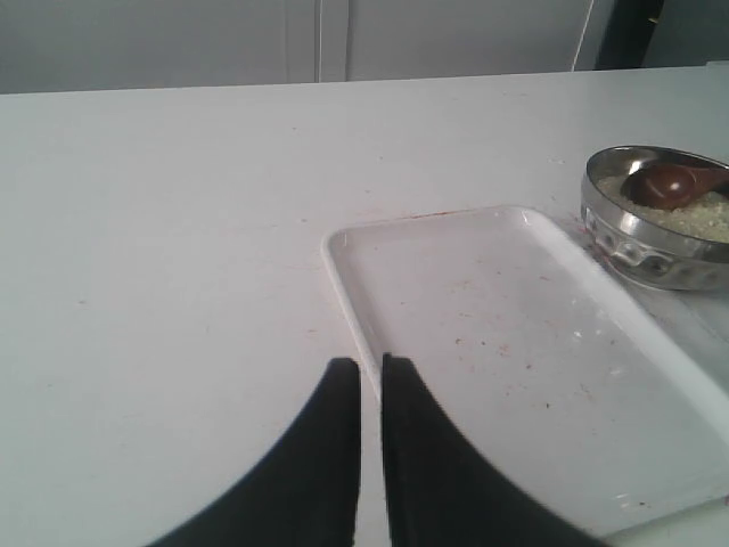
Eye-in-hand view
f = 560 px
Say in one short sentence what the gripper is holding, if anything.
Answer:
The gripper isn't visibly holding anything.
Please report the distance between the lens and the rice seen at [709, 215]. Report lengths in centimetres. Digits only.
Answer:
48.5
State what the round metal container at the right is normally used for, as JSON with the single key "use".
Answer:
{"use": "holding food"}
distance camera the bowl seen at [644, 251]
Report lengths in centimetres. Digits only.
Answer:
43.1
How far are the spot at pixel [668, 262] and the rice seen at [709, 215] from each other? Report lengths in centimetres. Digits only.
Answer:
9.6
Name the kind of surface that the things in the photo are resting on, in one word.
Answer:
Table
